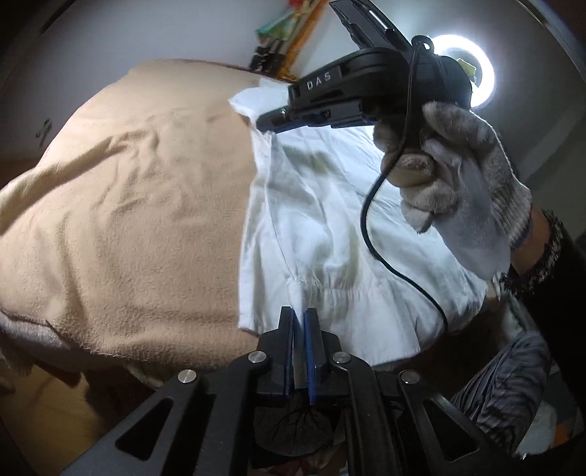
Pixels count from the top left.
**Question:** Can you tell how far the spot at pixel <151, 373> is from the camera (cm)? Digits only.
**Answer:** 8.7

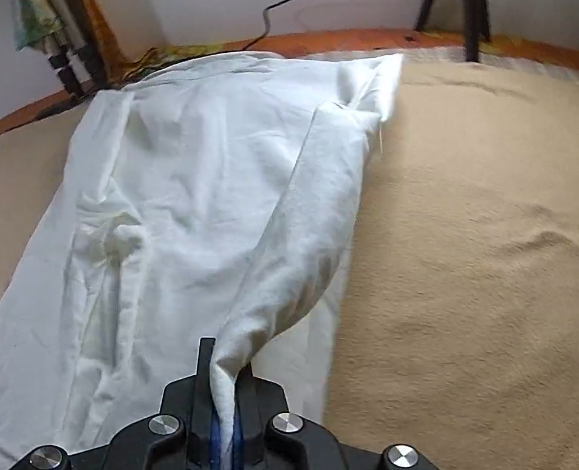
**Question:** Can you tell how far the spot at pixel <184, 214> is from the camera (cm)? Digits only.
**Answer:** 25.9

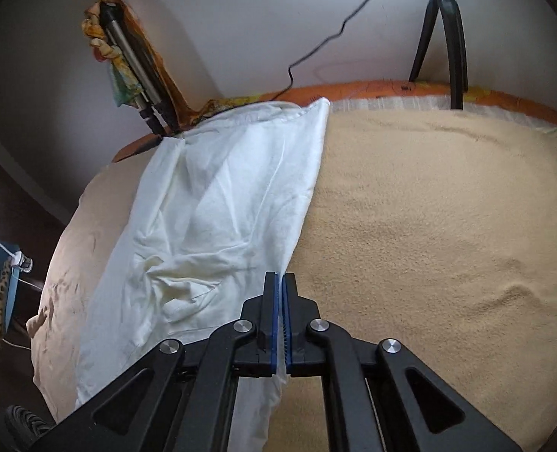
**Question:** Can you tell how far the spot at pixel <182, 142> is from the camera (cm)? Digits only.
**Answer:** 29.5

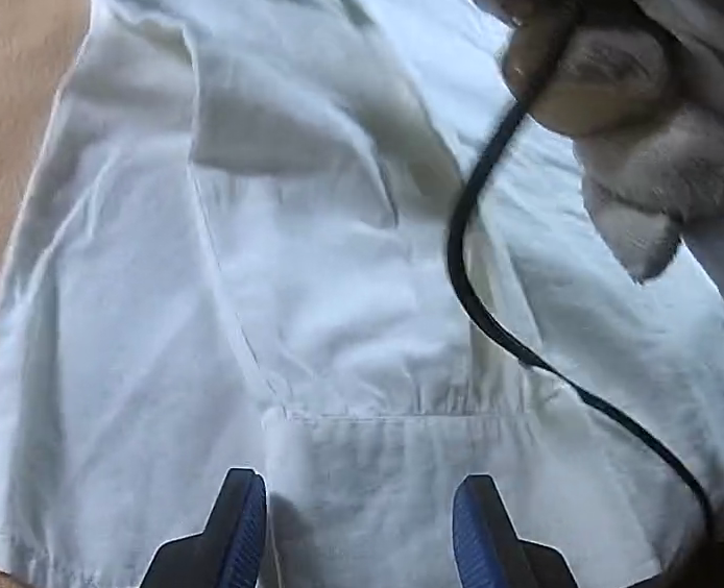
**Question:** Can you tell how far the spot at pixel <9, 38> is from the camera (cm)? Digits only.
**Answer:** 15.0

